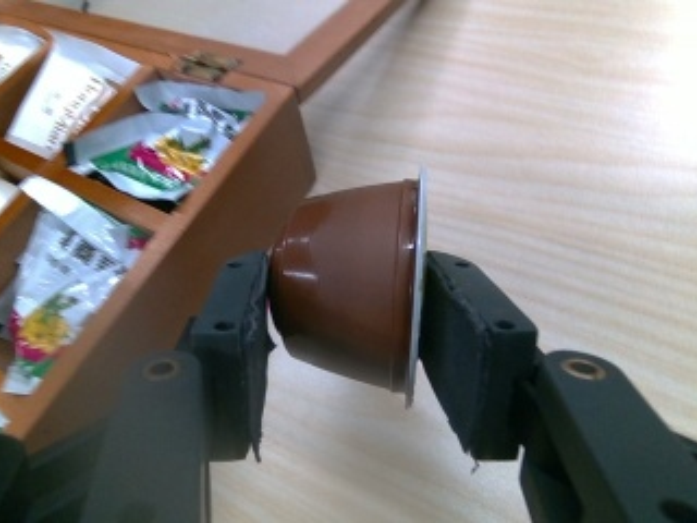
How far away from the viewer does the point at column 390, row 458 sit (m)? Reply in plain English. In camera coordinates, the point at column 390, row 458 has a depth of 0.152m.
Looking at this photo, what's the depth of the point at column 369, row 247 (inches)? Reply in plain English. Along the camera's viewing axis, the point at column 369, row 247 is 3.6in out.
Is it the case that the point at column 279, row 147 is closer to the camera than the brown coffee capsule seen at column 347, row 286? nope
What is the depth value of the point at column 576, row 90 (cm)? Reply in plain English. From where the picture was taken, the point at column 576, row 90 is about 21.8cm away.
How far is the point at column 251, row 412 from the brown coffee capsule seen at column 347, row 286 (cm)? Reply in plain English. The distance of the point at column 251, row 412 from the brown coffee capsule seen at column 347, row 286 is about 2.9cm.
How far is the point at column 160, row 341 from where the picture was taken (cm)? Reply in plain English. The point at column 160, row 341 sits 15.0cm from the camera.
